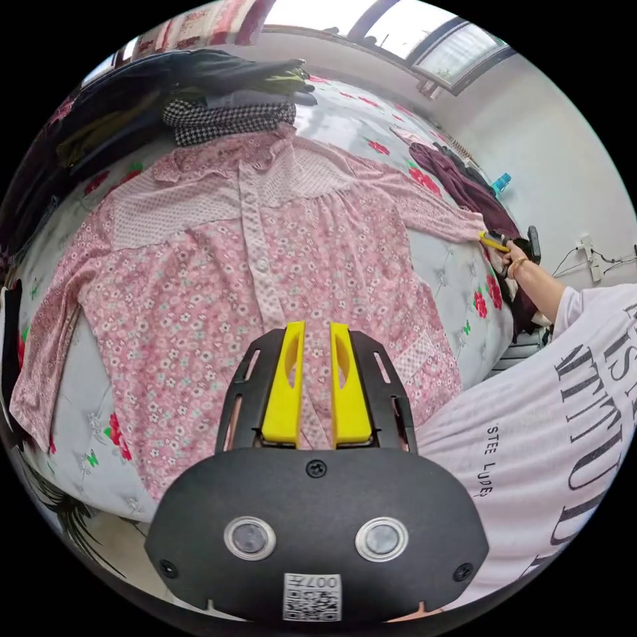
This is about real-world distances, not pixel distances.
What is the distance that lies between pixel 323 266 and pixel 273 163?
0.198m

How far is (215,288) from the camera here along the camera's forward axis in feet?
0.619

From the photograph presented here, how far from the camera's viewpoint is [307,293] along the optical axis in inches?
8.39

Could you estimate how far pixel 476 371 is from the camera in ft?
1.022

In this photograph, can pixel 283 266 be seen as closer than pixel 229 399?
No

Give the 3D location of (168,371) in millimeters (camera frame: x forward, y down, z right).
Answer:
(160, 50, -167)

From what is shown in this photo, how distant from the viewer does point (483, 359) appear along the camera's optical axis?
0.329m

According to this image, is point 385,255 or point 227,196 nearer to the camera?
point 227,196

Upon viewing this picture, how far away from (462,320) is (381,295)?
0.732ft

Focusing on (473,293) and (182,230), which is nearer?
(182,230)

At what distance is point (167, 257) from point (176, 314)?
0.069m

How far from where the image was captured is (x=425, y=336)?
25.9cm

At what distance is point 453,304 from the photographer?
0.316m

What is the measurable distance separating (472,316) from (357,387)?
0.416 meters

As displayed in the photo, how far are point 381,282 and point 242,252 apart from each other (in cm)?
18.5

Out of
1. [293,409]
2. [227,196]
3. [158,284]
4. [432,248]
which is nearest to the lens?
[293,409]

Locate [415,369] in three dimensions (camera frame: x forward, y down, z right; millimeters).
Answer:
(241, 62, 133)

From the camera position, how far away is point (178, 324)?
0.561 ft

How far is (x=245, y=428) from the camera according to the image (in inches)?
2.39

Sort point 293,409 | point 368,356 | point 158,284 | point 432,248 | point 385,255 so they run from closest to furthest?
point 293,409
point 368,356
point 158,284
point 385,255
point 432,248

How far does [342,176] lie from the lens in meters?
0.253

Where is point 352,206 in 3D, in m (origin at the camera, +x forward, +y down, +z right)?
(0.251, -0.181, 0.048)

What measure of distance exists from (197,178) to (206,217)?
84 mm
